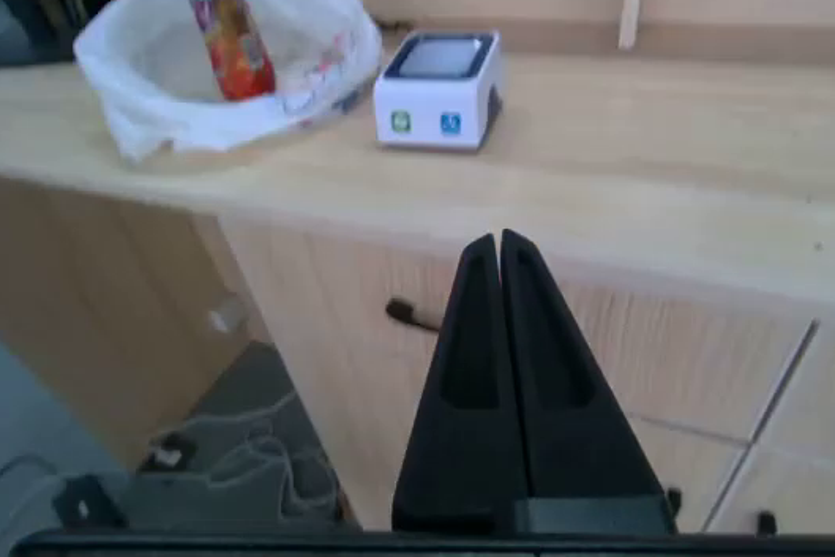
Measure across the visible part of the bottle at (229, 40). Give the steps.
Physical size ≈ 5.6 cm
Edge pixels: (208, 48), (255, 32)
Size in pixels = √((255 - 208)² + (48 - 32)²) = 50 px
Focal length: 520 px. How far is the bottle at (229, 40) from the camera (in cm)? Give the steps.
Depth = focal length · physical size / size in pixels = 520 · 5.6 / 50 = 58.2 cm
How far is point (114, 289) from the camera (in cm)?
121.0
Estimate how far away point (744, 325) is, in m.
0.341
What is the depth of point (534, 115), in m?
0.496
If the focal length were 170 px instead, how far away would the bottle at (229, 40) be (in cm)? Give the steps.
Depth = focal length · physical size / size in pixels = 170 · 5.6 / 50 = 19.0 cm
